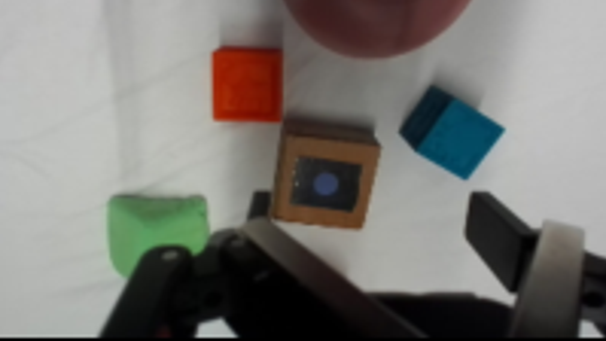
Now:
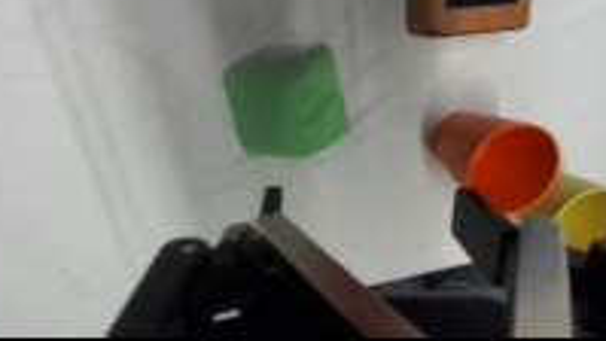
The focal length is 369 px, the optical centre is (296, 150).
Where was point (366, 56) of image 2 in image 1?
[236, 210]
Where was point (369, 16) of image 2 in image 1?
[242, 182]
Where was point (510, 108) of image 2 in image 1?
[357, 274]
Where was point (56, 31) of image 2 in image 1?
out of view
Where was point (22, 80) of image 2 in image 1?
out of view
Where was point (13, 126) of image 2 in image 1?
out of view
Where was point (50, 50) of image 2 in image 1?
out of view
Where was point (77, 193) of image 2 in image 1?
out of view
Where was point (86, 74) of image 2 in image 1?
out of view
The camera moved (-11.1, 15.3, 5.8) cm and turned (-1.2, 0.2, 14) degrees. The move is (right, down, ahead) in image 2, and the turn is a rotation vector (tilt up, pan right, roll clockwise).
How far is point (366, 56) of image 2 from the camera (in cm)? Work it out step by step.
Match in image 1: (236, 210)
Lens distortion: small
With the camera's turn undone = (236, 210) rotated by (1.2, -0.2, -14) degrees = (250, 215)
Shift in y = 215 - 56 = 159 px
Pixels from centre = 215 - 150 = 65 px
Depth = (focal length * move down - pixels from centre * move ahead) / shift = (369 * 15.3 - 65 * 5.8) / 159 = (5645.7 - 377) / 159 = 5268.7 / 159 = 33.1 cm
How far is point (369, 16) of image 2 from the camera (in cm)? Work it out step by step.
Match in image 1: (242, 182)
Lens distortion: small
With the camera's turn undone = (242, 182) rotated by (1.2, -0.2, -14) degrees = (249, 187)
Shift in y = 187 - 16 = 171 px
Pixels from centre = 187 - 150 = 37 px
Depth = (focal length * move down - pixels from centre * move ahead) / shift = (369 * 15.3 - 37 * 5.8) / 171 = (5645.7 - 214.6) / 171 = 5431.1 / 171 = 31.8 cm
